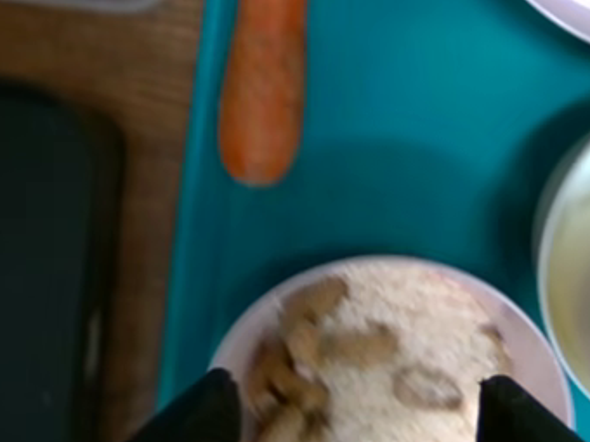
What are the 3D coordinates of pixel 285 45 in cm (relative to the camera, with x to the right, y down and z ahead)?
(-0.3, -5.7, 18.3)

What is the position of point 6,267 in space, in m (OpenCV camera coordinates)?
(-0.112, 0.018, 0.235)

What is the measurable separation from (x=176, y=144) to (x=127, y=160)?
0.066ft

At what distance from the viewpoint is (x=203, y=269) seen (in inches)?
8.62

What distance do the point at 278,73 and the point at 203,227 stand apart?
65 millimetres

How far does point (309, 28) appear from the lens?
203 millimetres

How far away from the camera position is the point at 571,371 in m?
0.167

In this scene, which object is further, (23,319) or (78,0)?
(23,319)

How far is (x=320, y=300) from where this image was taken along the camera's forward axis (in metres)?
0.207

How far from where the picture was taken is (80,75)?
0.719 feet

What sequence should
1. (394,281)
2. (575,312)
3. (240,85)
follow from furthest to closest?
(394,281) → (240,85) → (575,312)

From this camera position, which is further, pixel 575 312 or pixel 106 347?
pixel 106 347

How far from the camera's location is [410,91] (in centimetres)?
20.3

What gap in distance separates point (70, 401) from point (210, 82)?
0.431 ft

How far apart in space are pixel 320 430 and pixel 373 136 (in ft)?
0.352

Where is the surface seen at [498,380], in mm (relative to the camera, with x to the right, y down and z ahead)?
(32, 25, 87)

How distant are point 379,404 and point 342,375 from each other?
17mm

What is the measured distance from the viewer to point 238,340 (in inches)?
7.41

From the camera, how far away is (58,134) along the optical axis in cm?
22.1

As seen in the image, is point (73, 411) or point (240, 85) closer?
point (240, 85)

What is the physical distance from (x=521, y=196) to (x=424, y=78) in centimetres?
5.8

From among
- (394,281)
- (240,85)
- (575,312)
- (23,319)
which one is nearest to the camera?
(575,312)

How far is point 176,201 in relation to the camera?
0.737 feet
